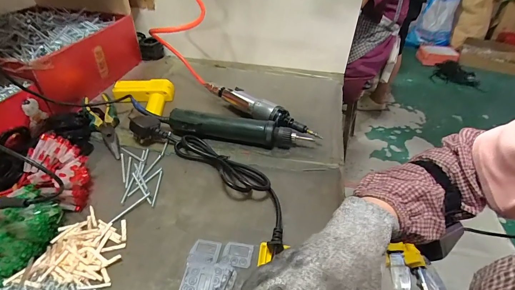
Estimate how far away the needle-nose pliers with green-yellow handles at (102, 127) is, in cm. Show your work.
Opposite edges: (87, 107), (119, 159)
True span across the view ~ 11.0 cm
Apparent span = sqrt((119 - 87)**2 + (159 - 107)**2) = 61 px
Focal length ~ 280 px
Distance from the camera = focal length * true span / apparent span = 280 * 11.0 / 61 = 50.5 cm
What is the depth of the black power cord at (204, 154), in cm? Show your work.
Opposite edges: (131, 118), (283, 249)
True span across the view ~ 30.1 cm
Apparent span = sqrt((283 - 131)**2 + (249 - 118)**2) = 201 px
Distance from the camera = focal length * true span / apparent span = 280 * 30.1 / 201 = 41.9 cm
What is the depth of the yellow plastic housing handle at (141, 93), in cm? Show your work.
Opposite edges: (119, 80), (172, 100)
True span across the view ~ 12.2 cm
Apparent span = sqrt((172 - 119)**2 + (100 - 80)**2) = 57 px
Distance from the camera = focal length * true span / apparent span = 280 * 12.2 / 57 = 59.9 cm
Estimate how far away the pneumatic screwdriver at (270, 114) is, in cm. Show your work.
Opposite edges: (204, 86), (321, 136)
True span across the view ~ 24.2 cm
Apparent span = sqrt((321 - 204)**2 + (136 - 86)**2) = 127 px
Distance from the camera = focal length * true span / apparent span = 280 * 24.2 / 127 = 53.4 cm
